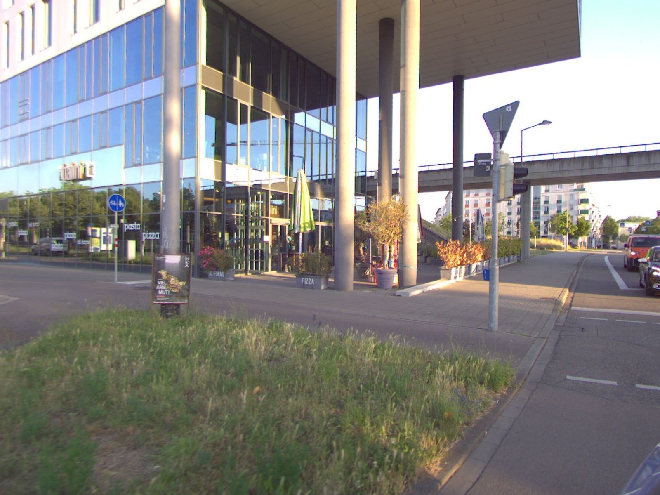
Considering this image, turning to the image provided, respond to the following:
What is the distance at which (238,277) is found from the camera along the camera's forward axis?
15.7 m

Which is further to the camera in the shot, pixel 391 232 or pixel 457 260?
pixel 457 260

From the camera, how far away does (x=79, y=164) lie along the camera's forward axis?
19.9m

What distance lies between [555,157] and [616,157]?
3508 millimetres

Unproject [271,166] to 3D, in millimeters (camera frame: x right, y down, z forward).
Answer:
(-2699, -3637, 19117)

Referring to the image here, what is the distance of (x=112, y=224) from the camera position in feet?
132

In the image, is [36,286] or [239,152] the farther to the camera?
[239,152]

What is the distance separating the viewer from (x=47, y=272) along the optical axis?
698 inches

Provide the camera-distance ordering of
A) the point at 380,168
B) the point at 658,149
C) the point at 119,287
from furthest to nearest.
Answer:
the point at 658,149
the point at 380,168
the point at 119,287

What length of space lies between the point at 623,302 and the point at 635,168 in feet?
65.0

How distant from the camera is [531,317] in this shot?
8.44 meters

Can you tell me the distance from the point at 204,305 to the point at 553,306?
807 centimetres

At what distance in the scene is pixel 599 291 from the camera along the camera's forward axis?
12622 mm

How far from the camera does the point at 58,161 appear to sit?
21624 mm

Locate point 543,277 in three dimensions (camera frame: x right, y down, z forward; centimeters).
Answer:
(827, 112, 1558)

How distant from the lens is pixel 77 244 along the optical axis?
2070cm

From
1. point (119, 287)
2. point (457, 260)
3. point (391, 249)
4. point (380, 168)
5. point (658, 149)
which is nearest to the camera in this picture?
point (119, 287)

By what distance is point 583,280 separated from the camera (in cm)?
1567

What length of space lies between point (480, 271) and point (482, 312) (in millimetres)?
9277

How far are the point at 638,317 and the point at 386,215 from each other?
6705 mm

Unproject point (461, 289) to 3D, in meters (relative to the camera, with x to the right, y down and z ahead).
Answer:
(3.88, 1.19, 11.96)

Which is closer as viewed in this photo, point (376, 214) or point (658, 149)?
point (376, 214)

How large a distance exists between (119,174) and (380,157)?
11.6 metres
